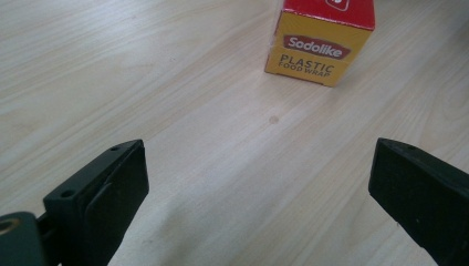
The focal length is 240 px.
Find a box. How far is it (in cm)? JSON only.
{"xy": [324, 29], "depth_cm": 13.4}
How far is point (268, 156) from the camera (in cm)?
14.6
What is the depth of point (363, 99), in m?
0.172
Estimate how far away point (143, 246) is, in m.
0.119
